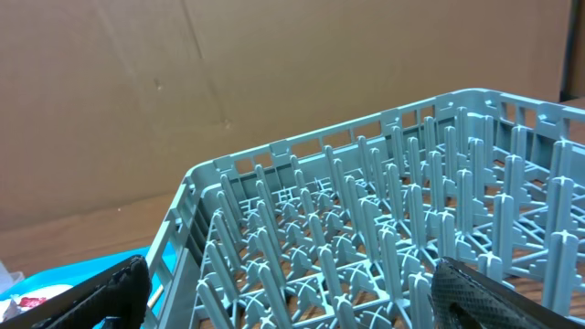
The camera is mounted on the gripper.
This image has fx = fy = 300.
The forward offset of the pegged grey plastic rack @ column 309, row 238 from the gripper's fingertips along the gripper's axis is 9.0 inches.
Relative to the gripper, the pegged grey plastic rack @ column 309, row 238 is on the right.
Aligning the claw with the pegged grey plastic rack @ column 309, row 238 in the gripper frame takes 0.9 inches to the right and 6.7 inches down.
